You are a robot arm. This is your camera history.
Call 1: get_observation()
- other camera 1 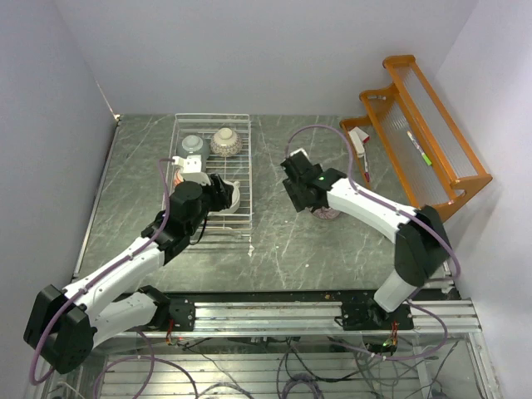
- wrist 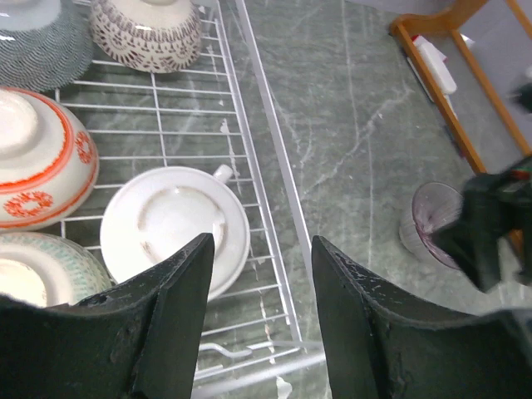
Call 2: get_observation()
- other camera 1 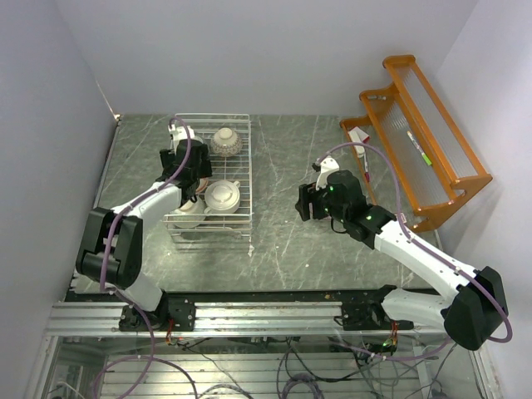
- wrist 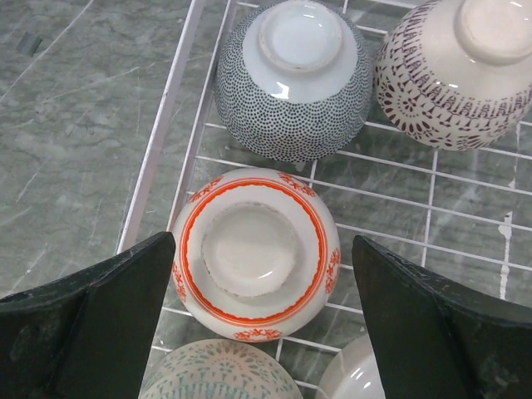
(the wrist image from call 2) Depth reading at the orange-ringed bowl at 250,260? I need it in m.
0.161

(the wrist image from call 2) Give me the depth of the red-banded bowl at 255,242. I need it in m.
0.162

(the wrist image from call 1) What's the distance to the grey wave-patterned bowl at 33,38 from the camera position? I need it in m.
0.252

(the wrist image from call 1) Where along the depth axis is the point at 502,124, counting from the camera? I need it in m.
0.633

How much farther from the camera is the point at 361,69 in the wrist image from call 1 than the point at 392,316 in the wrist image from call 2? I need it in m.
0.435

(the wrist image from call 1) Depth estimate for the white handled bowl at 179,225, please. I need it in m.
0.226

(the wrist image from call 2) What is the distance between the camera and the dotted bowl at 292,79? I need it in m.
0.188

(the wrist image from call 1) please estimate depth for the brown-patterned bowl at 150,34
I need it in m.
0.300

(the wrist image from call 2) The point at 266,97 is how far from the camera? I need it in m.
0.195

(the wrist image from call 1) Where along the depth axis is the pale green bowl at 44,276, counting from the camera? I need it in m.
0.186

